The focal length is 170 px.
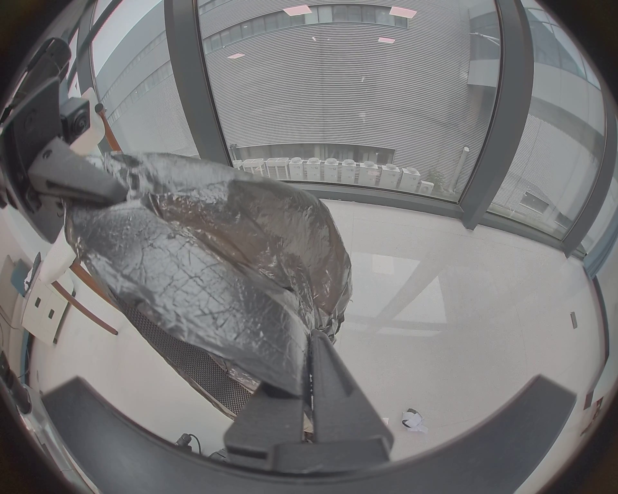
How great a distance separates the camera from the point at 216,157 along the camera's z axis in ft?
2.50
